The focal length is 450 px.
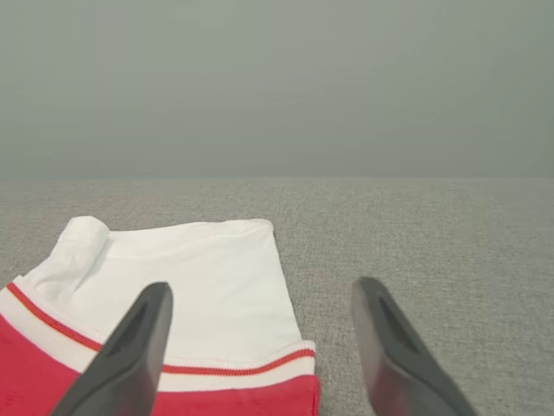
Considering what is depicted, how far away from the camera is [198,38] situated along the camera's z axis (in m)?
0.575

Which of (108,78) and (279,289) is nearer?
(279,289)

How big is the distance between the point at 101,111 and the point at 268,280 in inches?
20.05

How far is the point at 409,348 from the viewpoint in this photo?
85mm

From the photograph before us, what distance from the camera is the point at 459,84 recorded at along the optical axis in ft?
1.776

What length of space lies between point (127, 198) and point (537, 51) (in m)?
0.456

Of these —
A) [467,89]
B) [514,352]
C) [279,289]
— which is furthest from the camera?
[467,89]

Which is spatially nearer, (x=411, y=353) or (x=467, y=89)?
(x=411, y=353)

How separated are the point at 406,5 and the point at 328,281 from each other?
15.78 inches

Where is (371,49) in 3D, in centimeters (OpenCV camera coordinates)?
(10.8, -18.2, 54.3)

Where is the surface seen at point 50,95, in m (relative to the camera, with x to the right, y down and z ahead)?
(-0.318, -0.158, 0.632)

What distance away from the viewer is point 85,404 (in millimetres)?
70

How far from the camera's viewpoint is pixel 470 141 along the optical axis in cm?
57.1

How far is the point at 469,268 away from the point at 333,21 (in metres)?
0.399

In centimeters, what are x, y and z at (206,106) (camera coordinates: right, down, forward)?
(-9.7, -13.7, 61.8)

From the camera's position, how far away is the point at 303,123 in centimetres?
60.6

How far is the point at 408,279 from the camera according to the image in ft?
0.705

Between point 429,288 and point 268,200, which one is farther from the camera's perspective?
point 268,200

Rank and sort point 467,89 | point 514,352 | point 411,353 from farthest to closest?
point 467,89
point 514,352
point 411,353

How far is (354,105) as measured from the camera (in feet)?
1.900

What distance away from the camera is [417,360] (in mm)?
81

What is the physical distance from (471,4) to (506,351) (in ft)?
1.440

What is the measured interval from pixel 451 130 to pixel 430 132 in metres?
0.024
